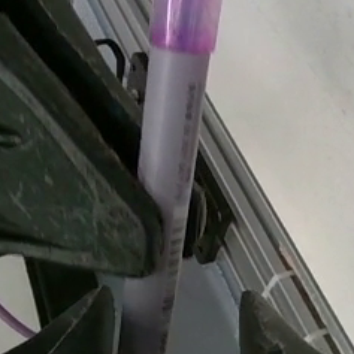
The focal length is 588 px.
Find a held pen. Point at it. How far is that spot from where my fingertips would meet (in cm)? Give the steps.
Where the fingertips would meet: at (175, 301), depth: about 14.9 cm
Held pen: at (171, 152), depth: about 10.9 cm
Forward = object depth - fingertip depth = 10.9 - 14.9 = -4.0 cm
Right of the fingertips: about 0.1 cm
Down from the fingertips: about -3.2 cm
Distance = sqrt(forward^2 + right^2 + down^2) = sqrt((-4.0)^2 + 0.1^2 + (-3.2)^2) = 5.1 cm
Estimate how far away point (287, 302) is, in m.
0.388
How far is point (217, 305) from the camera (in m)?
0.487
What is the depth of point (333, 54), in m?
0.295
